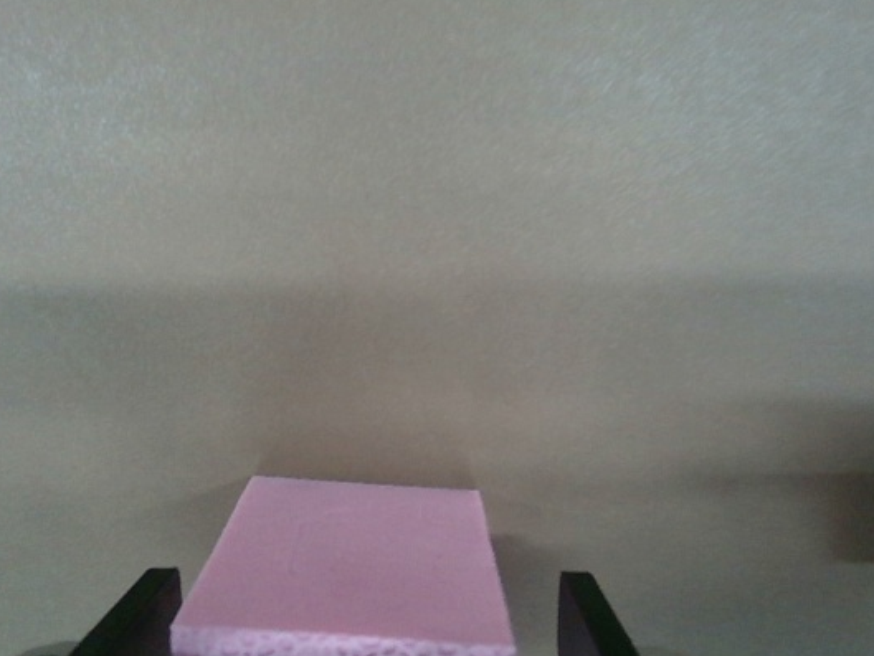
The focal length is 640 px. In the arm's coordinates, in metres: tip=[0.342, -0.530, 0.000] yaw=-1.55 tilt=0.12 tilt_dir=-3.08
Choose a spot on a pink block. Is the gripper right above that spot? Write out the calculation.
Pink block: pixel (346, 589)
Where the gripper would land: (371, 587)
Error right in the image ≈ -0.001 m
Error up in the image ≈ 0.029 m
Image right, in the arm's axes = (cos(yaw), sin(yaw)) = (cos(-1.55), sin(-1.55)) = (0.021, -1.000)
Image up, in the arm's axes = (-sin(yaw), cos(yaw)) = (1.000, 0.021)
Move = error right × image right + error up × image up = -0.001 × (0.021, -1.000) + 0.029 × (1.000, 0.021) = (0.029, 0.002) m
Goal = tip + move = (0.342, -0.530) + (0.029, 0.002) = (0.371, -0.528) m
Length of the move = √(0.029² + 0.002²) = 0.029 m
Lined up (within 0.02 m)? 0.029 ≥ 0.02, so no
